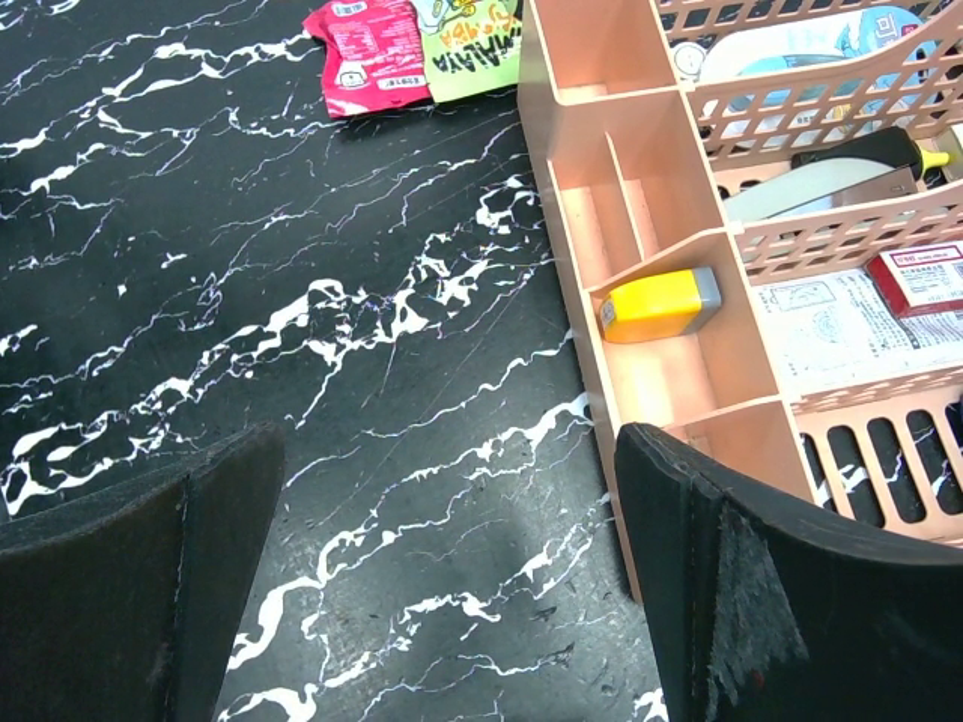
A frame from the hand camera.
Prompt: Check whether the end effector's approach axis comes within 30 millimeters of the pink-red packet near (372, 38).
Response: no

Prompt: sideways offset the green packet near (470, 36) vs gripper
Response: right 6 millimeters

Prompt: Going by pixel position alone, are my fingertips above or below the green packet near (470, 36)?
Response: below

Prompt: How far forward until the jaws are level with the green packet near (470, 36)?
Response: 328 millimeters

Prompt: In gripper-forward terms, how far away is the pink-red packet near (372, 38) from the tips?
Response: 338 millimeters

